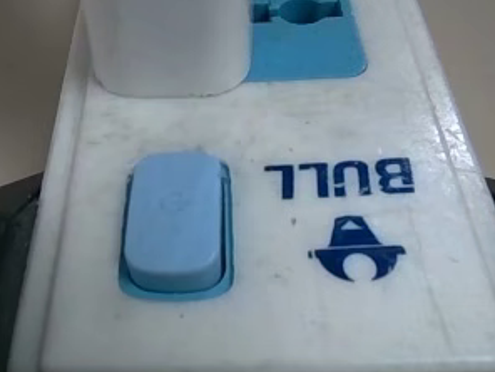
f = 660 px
Width across the matt blue switch, please. Use a full sentence.
The real width of the matt blue switch is roughly 1.2 centimetres.
